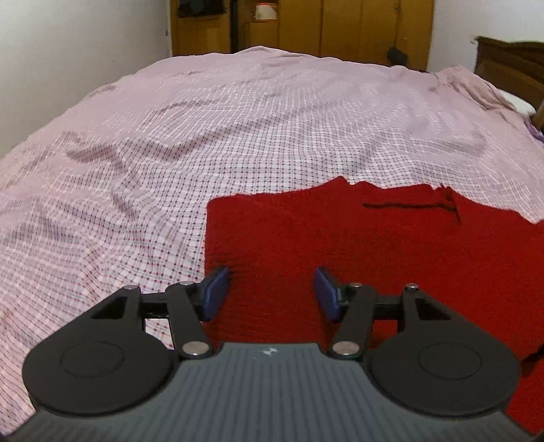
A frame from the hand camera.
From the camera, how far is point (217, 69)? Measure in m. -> 0.758 m, roughly.
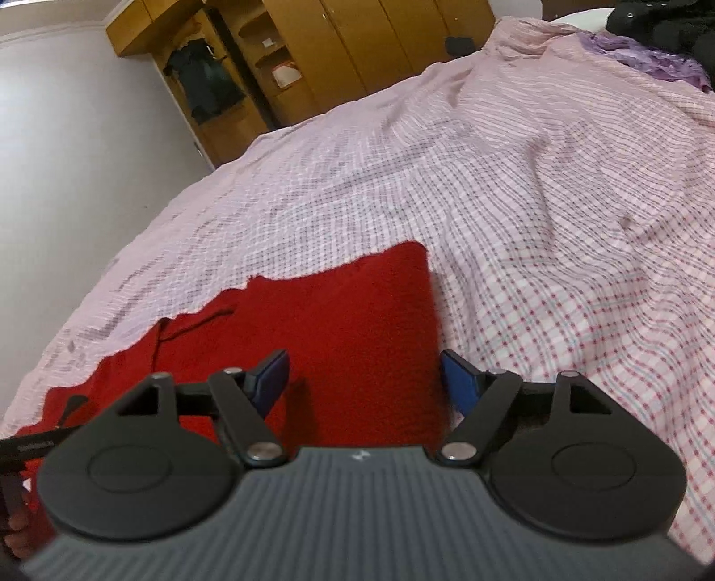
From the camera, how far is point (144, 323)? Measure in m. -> 0.386 m, roughly.
